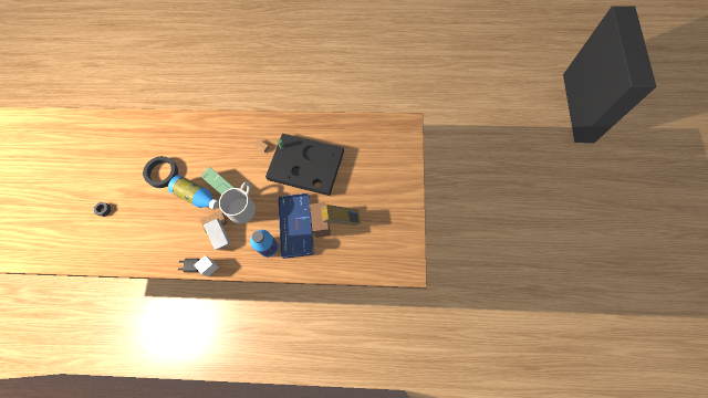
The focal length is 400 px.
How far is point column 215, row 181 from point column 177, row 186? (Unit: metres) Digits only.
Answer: 0.108
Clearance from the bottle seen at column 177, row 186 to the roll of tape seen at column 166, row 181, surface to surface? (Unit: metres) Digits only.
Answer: 0.029
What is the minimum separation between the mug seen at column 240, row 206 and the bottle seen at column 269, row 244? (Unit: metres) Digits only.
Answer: 0.074
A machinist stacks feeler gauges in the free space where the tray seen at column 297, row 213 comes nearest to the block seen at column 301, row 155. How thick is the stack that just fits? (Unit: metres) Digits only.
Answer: 0.014
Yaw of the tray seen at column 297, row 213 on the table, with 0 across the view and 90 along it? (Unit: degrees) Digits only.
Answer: 84
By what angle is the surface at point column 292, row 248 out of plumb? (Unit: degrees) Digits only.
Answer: 89
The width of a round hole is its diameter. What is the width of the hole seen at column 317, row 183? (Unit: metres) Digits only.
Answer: 0.029
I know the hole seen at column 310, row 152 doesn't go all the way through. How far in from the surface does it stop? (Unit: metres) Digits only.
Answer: 0.009
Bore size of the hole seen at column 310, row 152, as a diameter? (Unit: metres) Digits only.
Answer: 0.052
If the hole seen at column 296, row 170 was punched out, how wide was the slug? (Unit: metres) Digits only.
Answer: 0.035
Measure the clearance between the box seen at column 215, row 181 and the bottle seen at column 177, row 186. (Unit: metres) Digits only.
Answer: 0.015
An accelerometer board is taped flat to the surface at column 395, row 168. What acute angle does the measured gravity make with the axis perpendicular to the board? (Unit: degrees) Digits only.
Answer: 0
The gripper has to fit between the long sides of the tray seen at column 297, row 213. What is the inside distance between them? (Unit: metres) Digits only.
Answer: 0.090
